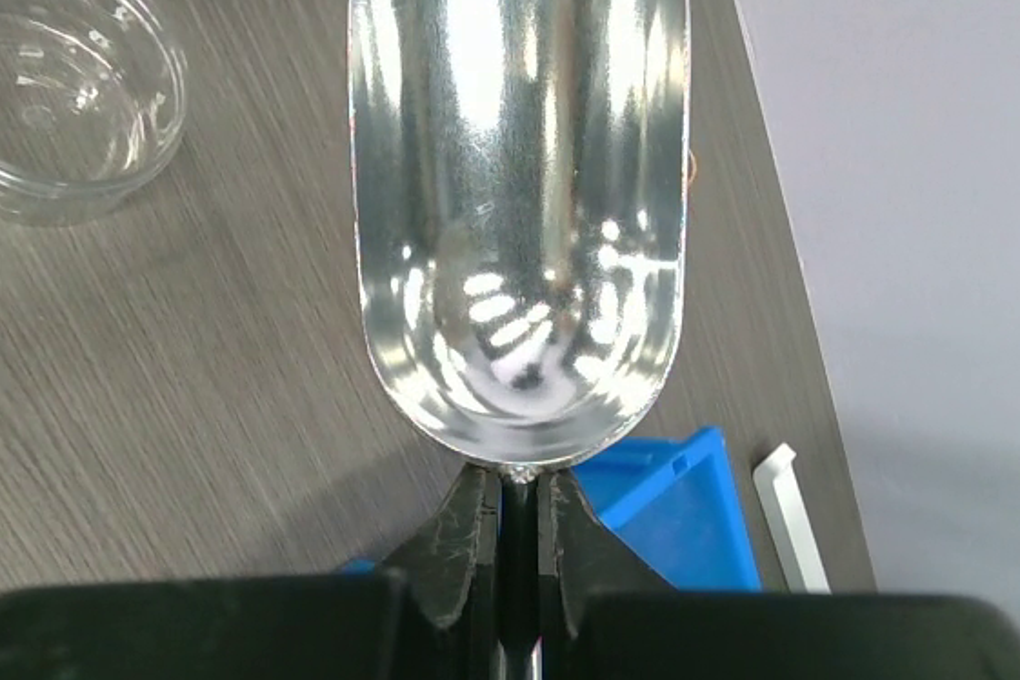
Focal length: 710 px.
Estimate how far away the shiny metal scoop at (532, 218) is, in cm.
12.7
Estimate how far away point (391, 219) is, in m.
0.125
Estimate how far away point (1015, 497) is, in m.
0.588
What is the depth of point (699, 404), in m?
0.538
